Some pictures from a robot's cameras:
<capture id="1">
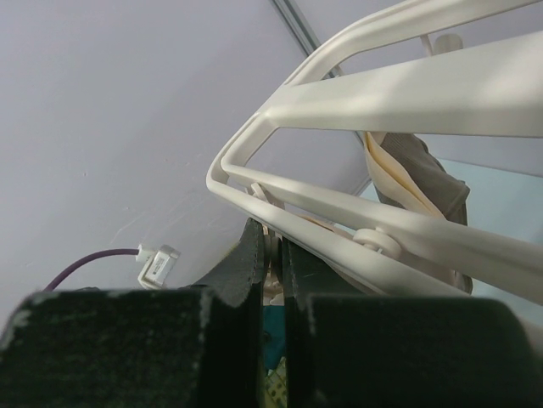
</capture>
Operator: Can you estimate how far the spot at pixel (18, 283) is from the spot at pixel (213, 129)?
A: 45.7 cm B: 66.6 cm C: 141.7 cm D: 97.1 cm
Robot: A: 45.7 cm
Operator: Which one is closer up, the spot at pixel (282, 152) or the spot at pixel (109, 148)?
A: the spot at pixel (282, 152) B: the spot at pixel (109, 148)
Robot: B: the spot at pixel (109, 148)
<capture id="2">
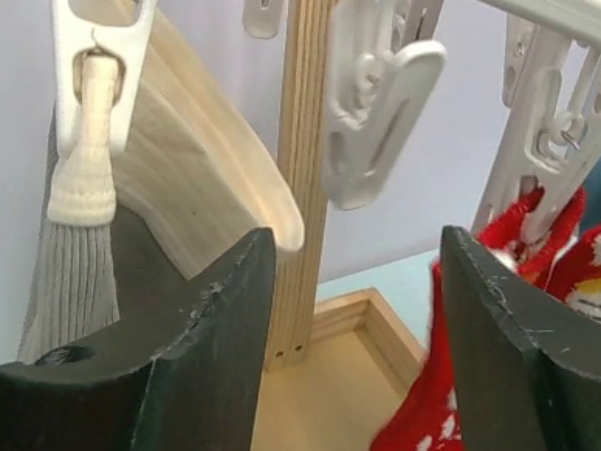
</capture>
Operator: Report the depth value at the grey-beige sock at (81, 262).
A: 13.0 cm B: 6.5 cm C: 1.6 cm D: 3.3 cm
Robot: A: 13.0 cm
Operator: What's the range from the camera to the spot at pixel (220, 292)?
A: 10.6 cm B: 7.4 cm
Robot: A: 10.6 cm
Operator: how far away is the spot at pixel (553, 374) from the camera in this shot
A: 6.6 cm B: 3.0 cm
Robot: A: 6.6 cm
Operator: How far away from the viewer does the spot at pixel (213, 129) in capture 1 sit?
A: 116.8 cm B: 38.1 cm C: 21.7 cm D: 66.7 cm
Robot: D: 66.7 cm
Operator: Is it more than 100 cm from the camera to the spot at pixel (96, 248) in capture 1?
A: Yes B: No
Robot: B: No
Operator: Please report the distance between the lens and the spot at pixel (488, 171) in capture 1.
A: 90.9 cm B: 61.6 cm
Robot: B: 61.6 cm
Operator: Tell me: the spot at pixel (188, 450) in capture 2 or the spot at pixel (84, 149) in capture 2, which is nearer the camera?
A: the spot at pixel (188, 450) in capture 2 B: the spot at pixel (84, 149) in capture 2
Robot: A: the spot at pixel (188, 450) in capture 2
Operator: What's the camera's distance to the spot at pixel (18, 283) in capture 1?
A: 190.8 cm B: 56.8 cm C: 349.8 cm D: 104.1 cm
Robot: B: 56.8 cm
